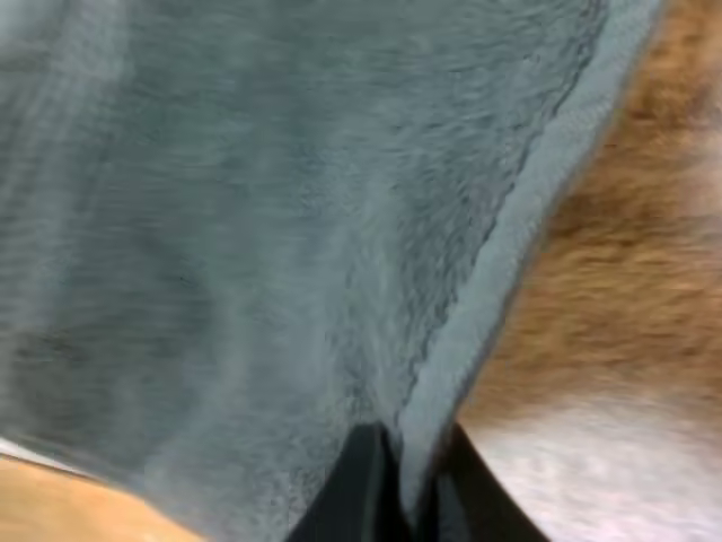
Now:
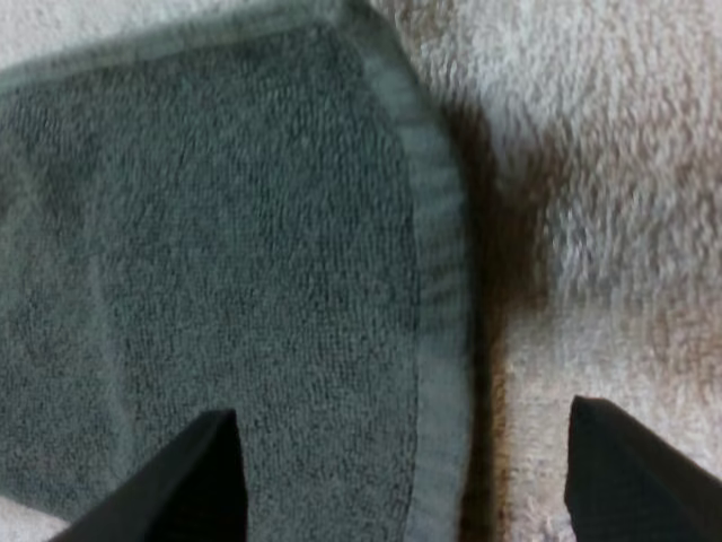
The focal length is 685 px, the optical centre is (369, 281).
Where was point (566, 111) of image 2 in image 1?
out of view
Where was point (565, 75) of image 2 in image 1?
out of view
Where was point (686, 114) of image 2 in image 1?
out of view
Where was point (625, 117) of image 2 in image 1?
out of view
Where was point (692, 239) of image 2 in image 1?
out of view
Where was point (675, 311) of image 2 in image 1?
out of view
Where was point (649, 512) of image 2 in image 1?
on the gripper
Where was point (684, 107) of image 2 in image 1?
out of view
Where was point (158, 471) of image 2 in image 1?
on the gripper
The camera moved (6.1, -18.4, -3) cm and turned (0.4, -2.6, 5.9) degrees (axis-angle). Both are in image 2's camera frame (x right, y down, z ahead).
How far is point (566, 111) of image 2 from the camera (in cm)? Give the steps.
Match in image 1: out of view, so can't triangulate
Depth ~ 14.5 cm
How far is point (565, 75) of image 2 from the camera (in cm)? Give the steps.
Match in image 1: out of view, so can't triangulate
Depth ~ 14.4 cm
